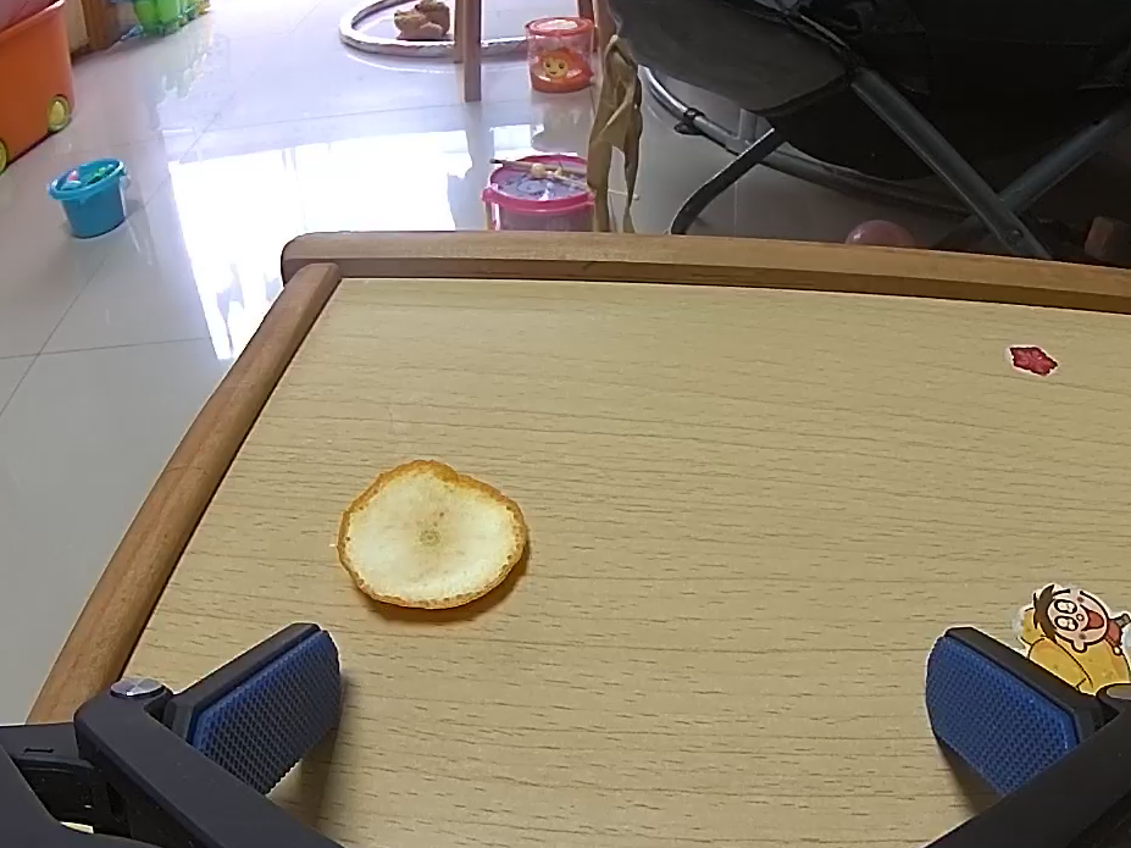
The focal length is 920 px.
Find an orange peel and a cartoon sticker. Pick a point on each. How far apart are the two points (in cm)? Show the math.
Orange peel: pixel (434, 537), depth ≈ 18.8 cm
Cartoon sticker: pixel (1077, 635), depth ≈ 17.1 cm
Offset in the image plane ≈ 13.5 cm
Depth offset = 18.8 - 17.1 = 1.7 cm
Distance = √(offset in the image plane² + depth offset²) = √(13.5² + 1.7²) = 13.6 cm
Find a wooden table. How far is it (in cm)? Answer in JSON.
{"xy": [776, 431], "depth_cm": 22.4}
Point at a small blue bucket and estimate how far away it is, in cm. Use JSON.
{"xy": [89, 195], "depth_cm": 126.2}
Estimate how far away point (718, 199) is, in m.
1.280
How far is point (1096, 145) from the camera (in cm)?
70.3
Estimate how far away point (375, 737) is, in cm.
15.5
